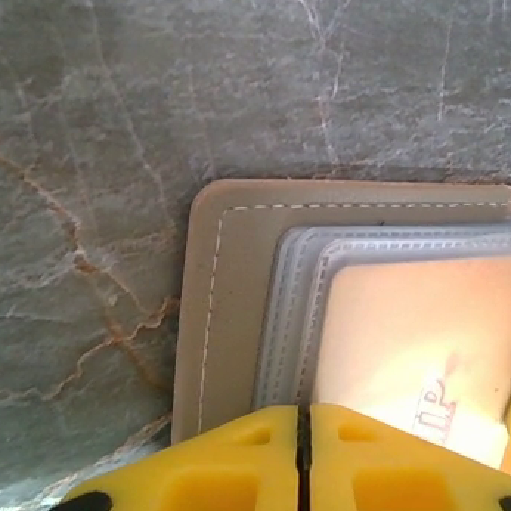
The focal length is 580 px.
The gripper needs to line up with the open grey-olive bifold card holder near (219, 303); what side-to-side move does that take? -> 0.5in to the left
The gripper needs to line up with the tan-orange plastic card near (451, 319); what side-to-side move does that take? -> 1.0in to the right
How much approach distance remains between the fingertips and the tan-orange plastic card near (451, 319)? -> roughly 0.5in
